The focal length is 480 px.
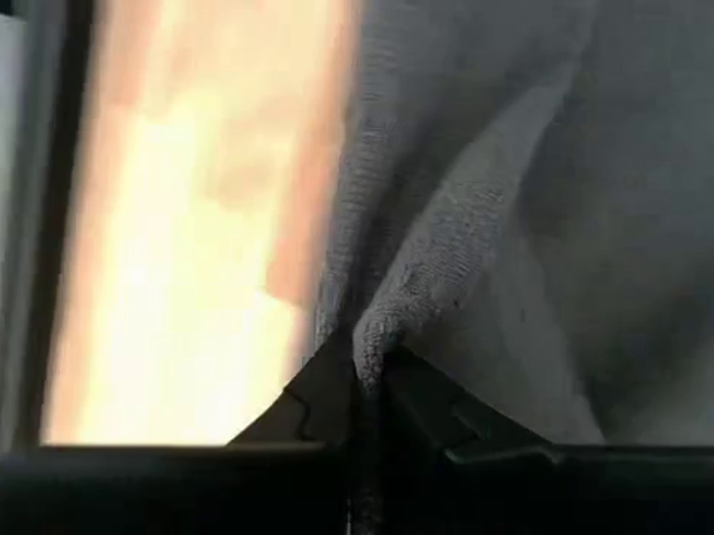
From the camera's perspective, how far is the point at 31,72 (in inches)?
7.99

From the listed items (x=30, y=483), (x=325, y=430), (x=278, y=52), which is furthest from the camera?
(x=278, y=52)

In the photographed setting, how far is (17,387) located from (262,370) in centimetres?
14.9

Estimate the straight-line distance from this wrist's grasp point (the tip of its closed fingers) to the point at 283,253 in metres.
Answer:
0.09

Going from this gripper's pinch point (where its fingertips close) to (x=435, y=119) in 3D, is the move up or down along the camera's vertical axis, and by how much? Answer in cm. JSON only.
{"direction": "up", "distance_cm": 5.7}

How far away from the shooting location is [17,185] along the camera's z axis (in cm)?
21.7

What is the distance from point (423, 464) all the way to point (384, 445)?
2.0 centimetres

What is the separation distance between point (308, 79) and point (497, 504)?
164mm

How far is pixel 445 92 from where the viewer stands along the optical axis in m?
0.12

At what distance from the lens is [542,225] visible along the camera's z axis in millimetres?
122

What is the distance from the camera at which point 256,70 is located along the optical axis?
184 mm

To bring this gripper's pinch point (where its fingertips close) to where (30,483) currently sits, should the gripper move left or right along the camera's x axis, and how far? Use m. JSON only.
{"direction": "left", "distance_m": 0.025}

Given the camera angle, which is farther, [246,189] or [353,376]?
[246,189]

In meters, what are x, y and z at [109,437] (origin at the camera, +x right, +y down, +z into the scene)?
(-0.127, 0.088, 0.236)

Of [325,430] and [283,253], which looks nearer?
[325,430]

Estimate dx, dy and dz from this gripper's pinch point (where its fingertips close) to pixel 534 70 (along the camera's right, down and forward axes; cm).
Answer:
(4.2, -6.9, 1.2)

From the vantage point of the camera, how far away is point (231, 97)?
189 millimetres

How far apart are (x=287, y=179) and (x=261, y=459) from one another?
0.526 feet

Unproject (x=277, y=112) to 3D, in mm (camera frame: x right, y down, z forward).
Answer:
(-31, -60, 184)

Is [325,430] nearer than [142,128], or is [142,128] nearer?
[325,430]

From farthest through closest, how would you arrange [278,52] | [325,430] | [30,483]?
[278,52], [325,430], [30,483]

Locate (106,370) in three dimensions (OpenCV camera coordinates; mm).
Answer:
(-125, 51, 229)

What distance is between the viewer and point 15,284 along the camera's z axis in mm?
227

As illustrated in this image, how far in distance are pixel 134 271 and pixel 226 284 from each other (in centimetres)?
4.9

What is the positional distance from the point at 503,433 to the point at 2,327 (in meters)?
0.27

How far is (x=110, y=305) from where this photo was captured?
0.22 meters

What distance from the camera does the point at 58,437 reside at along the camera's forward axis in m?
0.25
